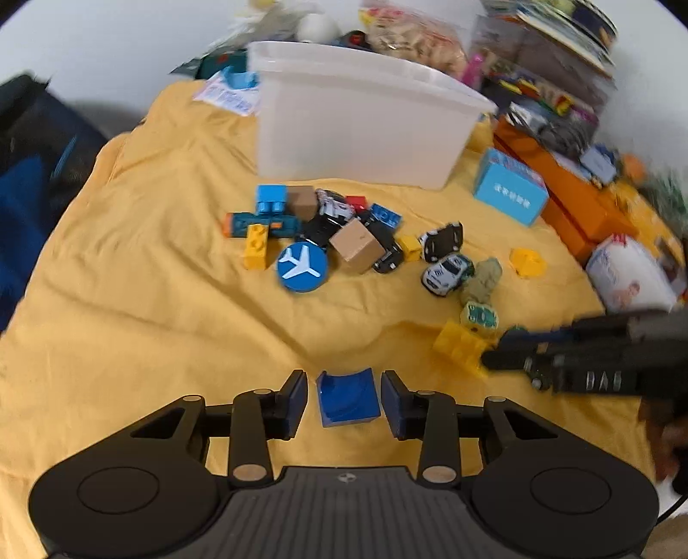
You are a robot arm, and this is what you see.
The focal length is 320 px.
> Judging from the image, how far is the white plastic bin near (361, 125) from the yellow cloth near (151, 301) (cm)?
25
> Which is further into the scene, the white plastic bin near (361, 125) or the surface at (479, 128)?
surface at (479, 128)
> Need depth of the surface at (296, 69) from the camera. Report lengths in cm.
21
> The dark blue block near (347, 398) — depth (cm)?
18
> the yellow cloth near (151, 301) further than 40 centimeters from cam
no
